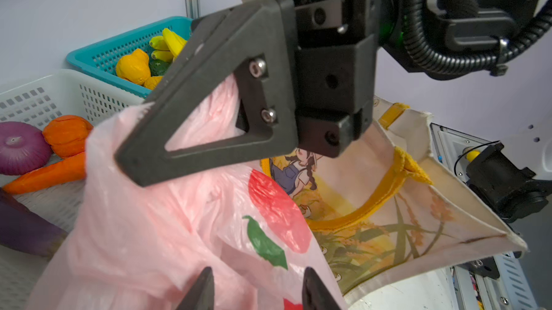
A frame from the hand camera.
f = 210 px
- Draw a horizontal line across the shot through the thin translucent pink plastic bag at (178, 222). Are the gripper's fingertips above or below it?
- In the shot, the gripper's fingertips are below the thin translucent pink plastic bag at (178, 222).
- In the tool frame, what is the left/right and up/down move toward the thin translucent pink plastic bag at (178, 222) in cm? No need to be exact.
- Lining the jaws up with the thin translucent pink plastic bag at (178, 222) requires a translation of 3cm to the left and 3cm up.
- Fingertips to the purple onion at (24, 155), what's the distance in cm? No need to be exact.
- From the fingertips, the distance to the purple onion at (24, 155) comes to 40cm.
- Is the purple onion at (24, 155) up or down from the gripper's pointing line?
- To aim directly at the purple onion at (24, 155), the end effector must shift, in its own frame, down.
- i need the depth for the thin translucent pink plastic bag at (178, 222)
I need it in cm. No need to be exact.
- The photo places the thin translucent pink plastic bag at (178, 222) at a depth of 9cm.
